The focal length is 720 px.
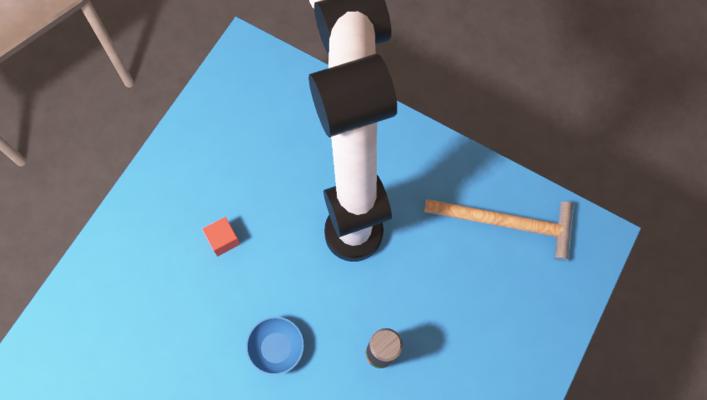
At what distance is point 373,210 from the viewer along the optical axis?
3.725 ft

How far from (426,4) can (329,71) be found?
1480 millimetres

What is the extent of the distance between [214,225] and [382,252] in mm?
311

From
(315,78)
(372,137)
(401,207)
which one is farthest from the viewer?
(401,207)

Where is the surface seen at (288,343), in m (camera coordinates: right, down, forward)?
(-0.116, 0.255, 1.268)

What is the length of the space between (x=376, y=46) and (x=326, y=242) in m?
1.052

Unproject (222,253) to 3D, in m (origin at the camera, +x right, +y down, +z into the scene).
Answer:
(-0.241, 0.099, 1.315)

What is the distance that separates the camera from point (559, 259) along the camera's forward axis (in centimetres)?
132.8

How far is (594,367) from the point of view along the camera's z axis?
1.923 meters

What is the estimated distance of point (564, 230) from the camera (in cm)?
132.9

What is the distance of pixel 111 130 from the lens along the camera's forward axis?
208.7 cm

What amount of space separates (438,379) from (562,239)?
34.5 centimetres

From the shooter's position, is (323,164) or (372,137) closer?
(372,137)

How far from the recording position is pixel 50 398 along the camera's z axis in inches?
48.37

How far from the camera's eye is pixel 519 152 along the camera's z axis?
2.111 meters

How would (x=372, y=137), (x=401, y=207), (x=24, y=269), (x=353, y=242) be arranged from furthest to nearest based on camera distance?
(x=24, y=269) → (x=401, y=207) → (x=353, y=242) → (x=372, y=137)

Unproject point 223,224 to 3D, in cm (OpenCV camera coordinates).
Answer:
(-23.5, 4.4, 128.8)

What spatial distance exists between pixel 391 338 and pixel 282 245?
0.298 m

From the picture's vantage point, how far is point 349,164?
39.18 inches

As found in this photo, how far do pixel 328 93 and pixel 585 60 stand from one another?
5.188ft

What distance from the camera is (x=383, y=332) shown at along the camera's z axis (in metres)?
1.151

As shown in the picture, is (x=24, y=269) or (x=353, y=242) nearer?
(x=353, y=242)
